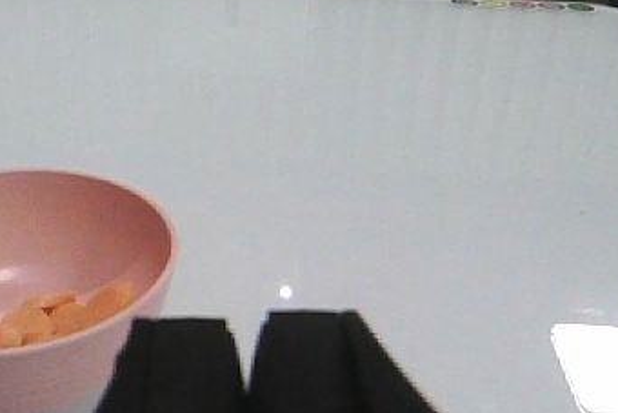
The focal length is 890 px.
Pushing the bowl located at (4,288) from its right side in the image, would it travel toward the middle or the edge of the photo?
the edge
Suppose a fan blew on the bowl located at (4,288) from the side that faces the centre of the picture. Which way would it get pushed, right or left?
left
